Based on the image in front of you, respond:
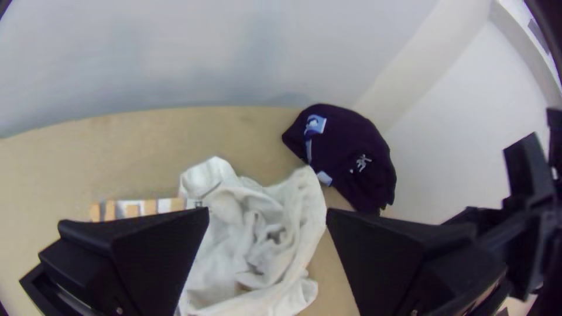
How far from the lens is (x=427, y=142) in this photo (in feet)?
3.773

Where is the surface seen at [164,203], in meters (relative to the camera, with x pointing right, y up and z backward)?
(-0.112, -0.046, -0.199)

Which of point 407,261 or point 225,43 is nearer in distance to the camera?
point 407,261

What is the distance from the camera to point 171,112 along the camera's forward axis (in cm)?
35.4

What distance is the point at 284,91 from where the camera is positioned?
54.7 centimetres

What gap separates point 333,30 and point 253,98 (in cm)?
27.9

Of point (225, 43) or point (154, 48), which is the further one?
point (225, 43)

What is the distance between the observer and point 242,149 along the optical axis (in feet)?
1.235

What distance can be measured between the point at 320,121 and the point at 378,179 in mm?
171

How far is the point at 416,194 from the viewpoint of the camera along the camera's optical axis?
3.929ft

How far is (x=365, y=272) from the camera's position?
6.5 cm

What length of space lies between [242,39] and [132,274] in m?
0.410

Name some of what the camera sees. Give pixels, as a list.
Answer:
- crumpled white cloth [233,234]

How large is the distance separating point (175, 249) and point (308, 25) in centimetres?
47.2

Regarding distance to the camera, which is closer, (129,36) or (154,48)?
(129,36)

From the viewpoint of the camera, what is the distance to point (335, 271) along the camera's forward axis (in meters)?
0.309

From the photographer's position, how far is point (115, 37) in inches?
8.23

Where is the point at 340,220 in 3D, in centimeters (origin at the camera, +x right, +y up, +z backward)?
(3.6, -2.8, -9.0)
